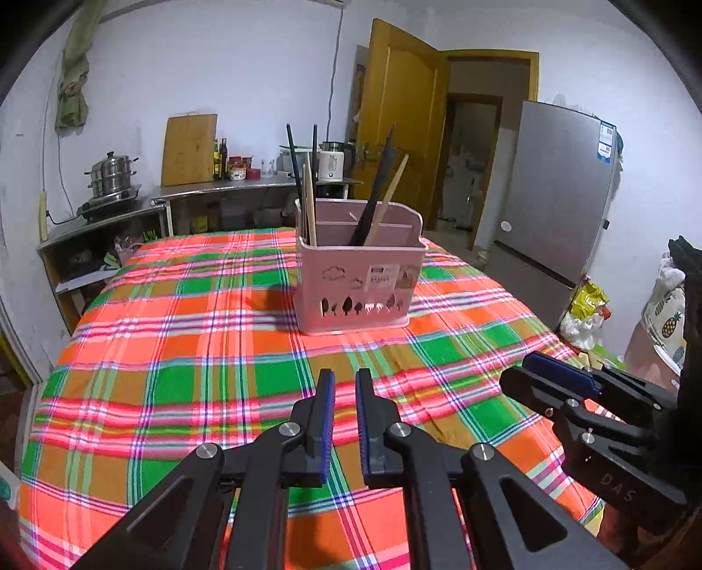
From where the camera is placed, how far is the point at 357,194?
166.6cm

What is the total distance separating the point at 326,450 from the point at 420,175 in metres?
2.209

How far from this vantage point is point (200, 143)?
1188mm

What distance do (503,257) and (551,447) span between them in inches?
45.82

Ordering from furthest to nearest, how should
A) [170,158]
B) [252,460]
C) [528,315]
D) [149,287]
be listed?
[170,158], [528,315], [149,287], [252,460]

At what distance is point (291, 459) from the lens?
7.0 centimetres

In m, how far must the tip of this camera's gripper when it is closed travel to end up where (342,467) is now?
0.106

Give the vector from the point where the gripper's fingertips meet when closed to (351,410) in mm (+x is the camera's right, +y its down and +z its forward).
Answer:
(3, 60, 103)

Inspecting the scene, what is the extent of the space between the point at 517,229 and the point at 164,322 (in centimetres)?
134.5

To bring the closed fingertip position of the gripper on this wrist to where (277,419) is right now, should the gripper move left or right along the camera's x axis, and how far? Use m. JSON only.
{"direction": "left", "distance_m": 0.061}

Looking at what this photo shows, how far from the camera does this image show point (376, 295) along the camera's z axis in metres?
0.317

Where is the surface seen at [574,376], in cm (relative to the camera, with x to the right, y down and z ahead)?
(14.2, 4.4, 12.0)

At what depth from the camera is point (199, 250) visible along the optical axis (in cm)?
48.5

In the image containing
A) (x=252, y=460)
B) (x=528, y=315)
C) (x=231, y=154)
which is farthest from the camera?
(x=231, y=154)

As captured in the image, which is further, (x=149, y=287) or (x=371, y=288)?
(x=149, y=287)

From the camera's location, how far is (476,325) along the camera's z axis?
0.364m

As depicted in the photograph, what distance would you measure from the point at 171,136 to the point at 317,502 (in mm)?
1773

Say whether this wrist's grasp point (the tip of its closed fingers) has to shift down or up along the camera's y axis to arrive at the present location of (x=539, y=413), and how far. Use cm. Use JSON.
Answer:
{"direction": "down", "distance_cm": 2.0}

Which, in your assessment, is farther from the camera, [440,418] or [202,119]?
[202,119]

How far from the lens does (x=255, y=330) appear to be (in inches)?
12.03

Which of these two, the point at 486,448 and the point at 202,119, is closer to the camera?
the point at 486,448

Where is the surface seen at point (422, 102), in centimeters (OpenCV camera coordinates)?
(54.9, -150.9, 151.9)

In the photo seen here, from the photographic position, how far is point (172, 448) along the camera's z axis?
165 millimetres

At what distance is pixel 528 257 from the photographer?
1.046 meters

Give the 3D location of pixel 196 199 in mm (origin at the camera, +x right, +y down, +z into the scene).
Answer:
(-882, -625, 1301)

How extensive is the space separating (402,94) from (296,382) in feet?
6.474
